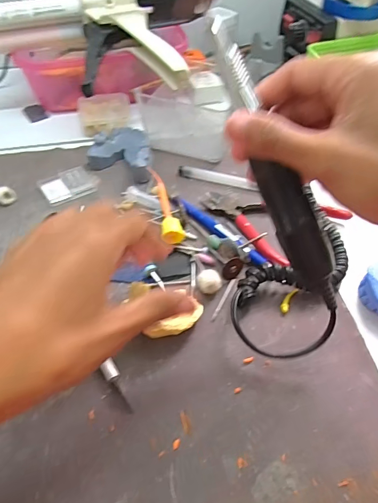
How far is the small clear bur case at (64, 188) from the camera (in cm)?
37.3
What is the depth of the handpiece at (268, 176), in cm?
22.7
